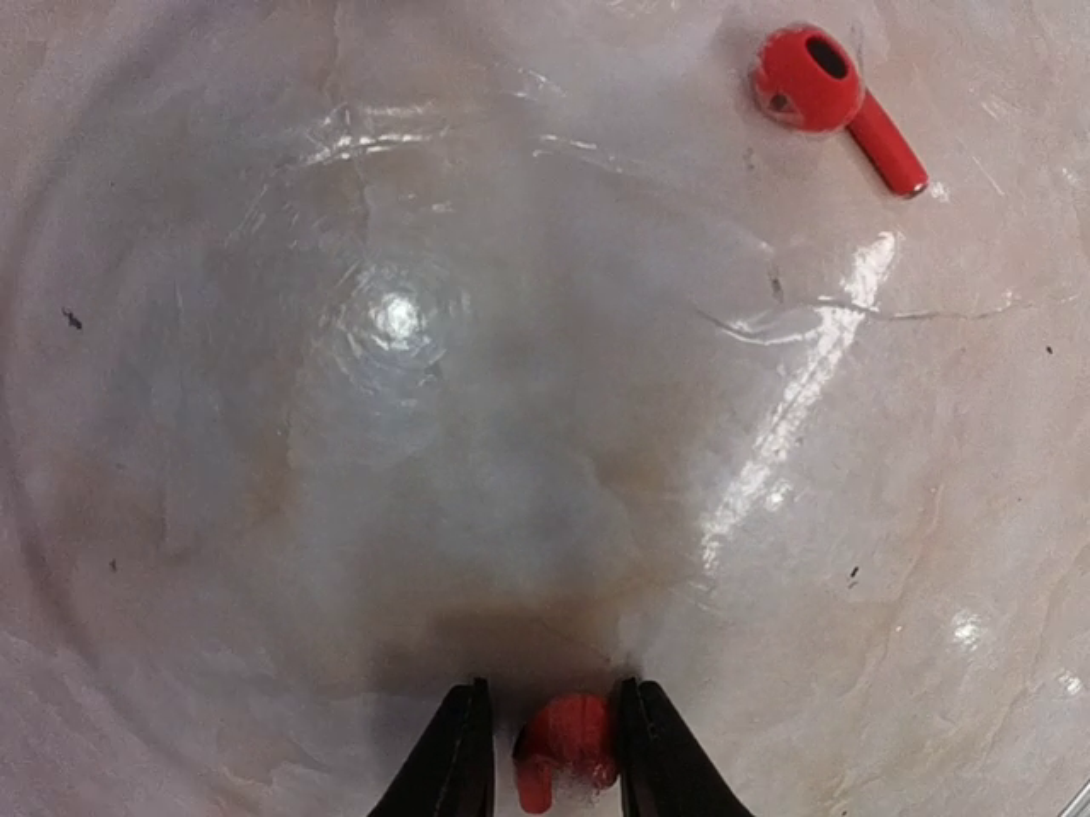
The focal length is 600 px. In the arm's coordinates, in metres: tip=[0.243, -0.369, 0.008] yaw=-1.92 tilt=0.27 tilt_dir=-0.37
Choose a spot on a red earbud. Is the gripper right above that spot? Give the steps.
Red earbud: pixel (808, 84)
Spot straight below the gripper: (554, 706)
Offset right in the picture ~ 0.033 m
Offset up in the picture ~ 0.095 m
Picture right, in the arm's axes = (cos(yaw), sin(yaw)) = (cos(-1.92), sin(-1.92)) = (-0.342, -0.940)
Picture up, in the arm's axes = (-sin(yaw), cos(yaw)) = (0.940, -0.342)
Move = offset right * picture right + offset up * picture up = 0.033 * (-0.342, -0.940) + 0.095 * (0.940, -0.342) = (0.078, -0.064) m
New position = tip + move = (0.243, -0.369) + (0.078, -0.064) = (0.321, -0.433) m
Length of the move = sqrt(0.078**2 + (-0.064)**2) = 0.101 m
Lined up (within 0.02 m)? 0.101 >= 0.02, so no
